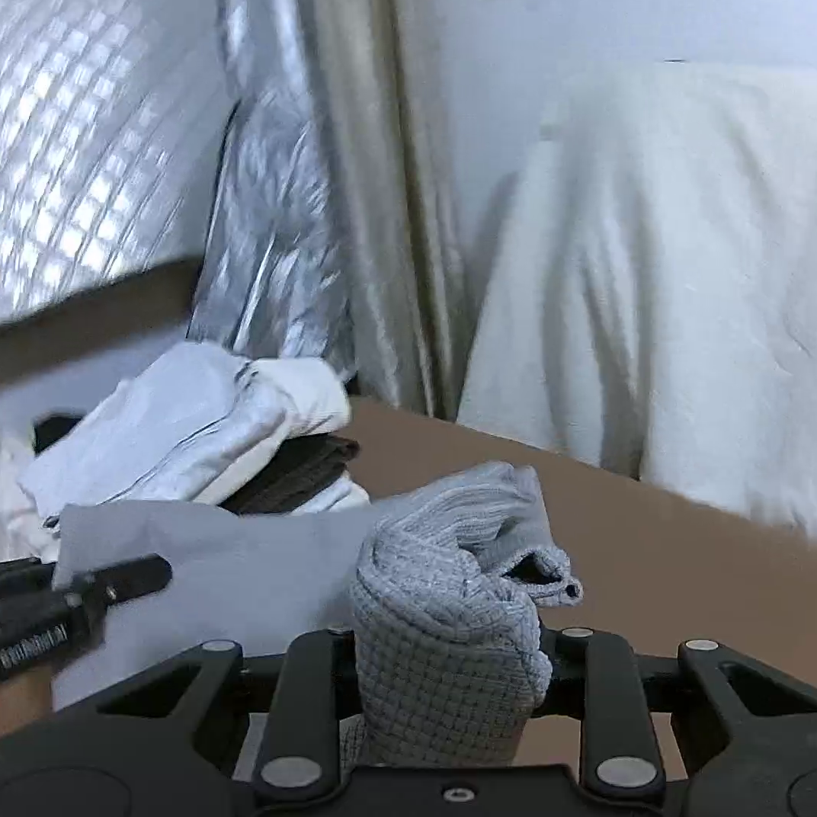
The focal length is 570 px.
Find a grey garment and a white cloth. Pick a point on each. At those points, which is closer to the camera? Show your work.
Grey garment: pixel (454, 668), depth ≈ 8.8 cm
White cloth: pixel (721, 310), depth ≈ 69.9 cm
Depths: 8.8 < 69.9
Closer to the camera: grey garment
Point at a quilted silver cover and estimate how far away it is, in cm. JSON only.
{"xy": [43, 104], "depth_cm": 64.5}
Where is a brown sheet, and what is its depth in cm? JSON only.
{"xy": [670, 571], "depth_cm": 53.2}
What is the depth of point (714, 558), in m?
0.538
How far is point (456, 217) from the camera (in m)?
1.224
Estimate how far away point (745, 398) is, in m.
0.717
